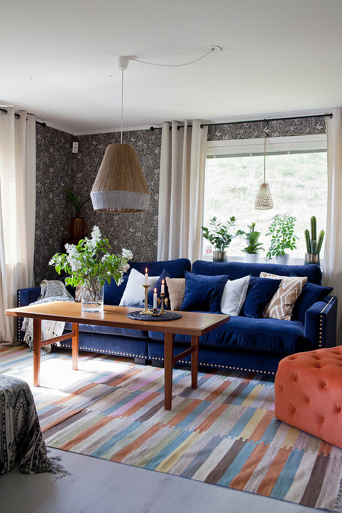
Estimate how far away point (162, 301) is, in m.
3.131
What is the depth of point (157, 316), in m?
3.041
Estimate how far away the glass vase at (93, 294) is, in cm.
327.1
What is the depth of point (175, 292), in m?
4.266
